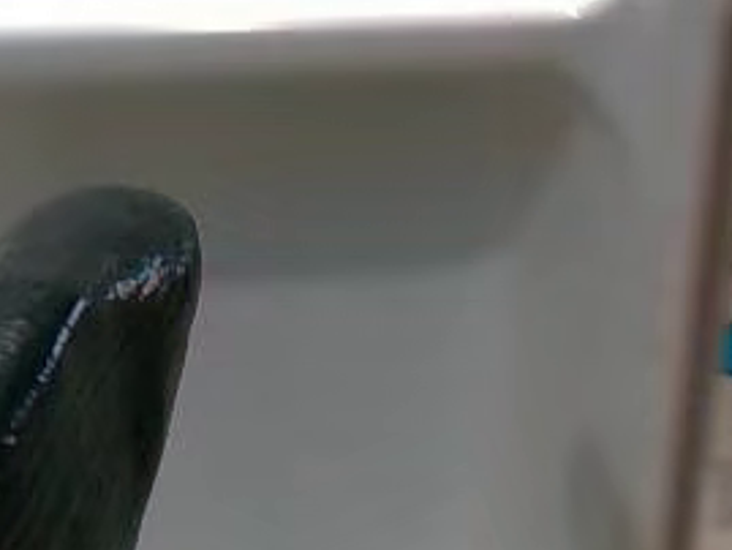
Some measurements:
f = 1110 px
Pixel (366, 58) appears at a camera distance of 20.3cm.
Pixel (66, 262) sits 7.9cm from the camera.
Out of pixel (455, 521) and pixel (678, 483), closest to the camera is pixel (678, 483).
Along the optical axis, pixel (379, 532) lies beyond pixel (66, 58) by 12.1cm.
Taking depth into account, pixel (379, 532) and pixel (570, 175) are 13.1cm apart.
